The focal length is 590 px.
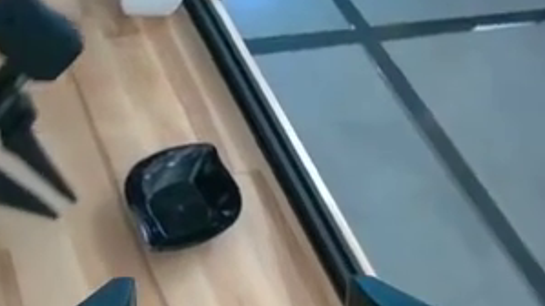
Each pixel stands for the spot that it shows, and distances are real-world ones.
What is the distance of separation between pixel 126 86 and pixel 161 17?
4.15 inches

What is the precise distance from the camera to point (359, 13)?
222.6cm

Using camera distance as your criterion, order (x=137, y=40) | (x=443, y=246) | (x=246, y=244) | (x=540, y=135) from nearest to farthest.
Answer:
(x=246, y=244), (x=137, y=40), (x=443, y=246), (x=540, y=135)

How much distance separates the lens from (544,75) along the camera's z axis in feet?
7.626

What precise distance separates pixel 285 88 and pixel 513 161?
0.764 meters

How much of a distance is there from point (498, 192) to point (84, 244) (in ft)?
5.464

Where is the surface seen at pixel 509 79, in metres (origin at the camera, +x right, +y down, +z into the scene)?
(0.827, -0.255, 2.246)

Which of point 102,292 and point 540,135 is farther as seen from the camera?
point 540,135

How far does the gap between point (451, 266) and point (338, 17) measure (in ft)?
3.199

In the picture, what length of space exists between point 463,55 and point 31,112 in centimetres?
209.1

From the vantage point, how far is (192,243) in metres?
0.430

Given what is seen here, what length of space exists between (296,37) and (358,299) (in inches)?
78.00

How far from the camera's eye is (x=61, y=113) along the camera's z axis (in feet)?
1.608

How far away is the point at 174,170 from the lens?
1.526ft

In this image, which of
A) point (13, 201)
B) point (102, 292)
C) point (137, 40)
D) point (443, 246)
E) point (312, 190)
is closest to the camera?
point (102, 292)

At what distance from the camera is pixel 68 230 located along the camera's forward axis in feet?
1.401

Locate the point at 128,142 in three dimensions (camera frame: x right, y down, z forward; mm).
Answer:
(-122, -8, 493)

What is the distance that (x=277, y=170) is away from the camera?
0.518 metres

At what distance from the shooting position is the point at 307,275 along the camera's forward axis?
46.9 cm

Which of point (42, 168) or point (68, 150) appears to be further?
point (68, 150)

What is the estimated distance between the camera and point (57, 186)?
1.274 ft

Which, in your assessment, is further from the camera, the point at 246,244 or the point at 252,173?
the point at 252,173

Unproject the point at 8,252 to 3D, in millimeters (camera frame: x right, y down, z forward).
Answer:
(-190, 71, 401)
